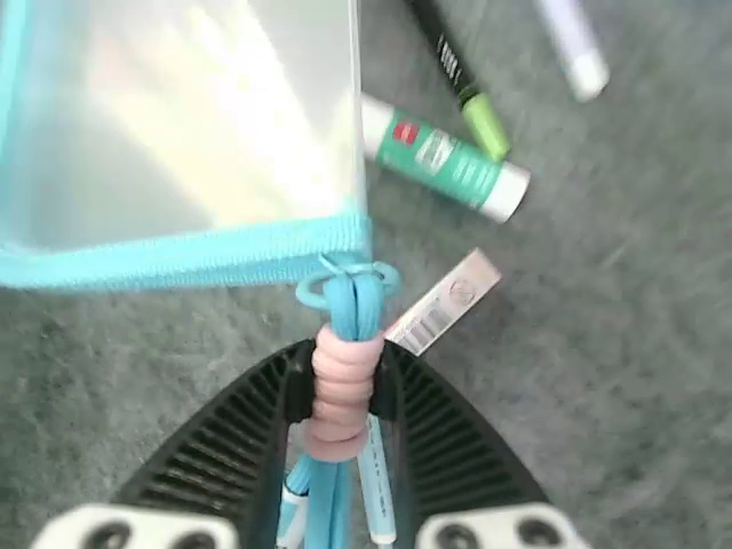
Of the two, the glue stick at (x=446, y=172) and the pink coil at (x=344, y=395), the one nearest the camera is the pink coil.
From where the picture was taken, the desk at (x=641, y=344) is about 0.225 m away.
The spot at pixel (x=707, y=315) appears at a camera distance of 0.227 m.
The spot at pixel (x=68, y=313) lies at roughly 0.217 m from the camera.
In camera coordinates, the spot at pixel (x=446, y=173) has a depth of 0.212 m.
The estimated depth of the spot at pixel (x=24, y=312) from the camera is 0.216 m.
